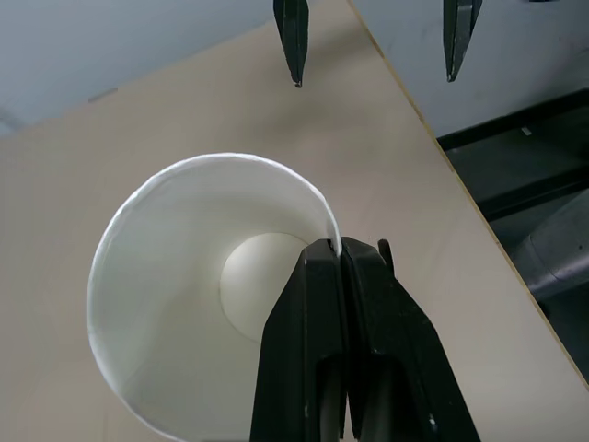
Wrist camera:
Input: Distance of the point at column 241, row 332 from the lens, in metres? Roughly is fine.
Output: About 0.15 metres from the camera.
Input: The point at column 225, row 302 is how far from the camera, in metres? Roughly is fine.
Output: 0.15 metres, roughly.
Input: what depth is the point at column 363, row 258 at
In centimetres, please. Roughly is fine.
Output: Roughly 8 centimetres from the viewpoint.
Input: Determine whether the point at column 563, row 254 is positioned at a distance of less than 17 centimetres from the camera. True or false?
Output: false
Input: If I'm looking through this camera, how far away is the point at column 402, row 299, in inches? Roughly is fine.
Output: Estimated at 3 inches.
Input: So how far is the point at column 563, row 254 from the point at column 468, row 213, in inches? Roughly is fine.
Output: ~7 inches
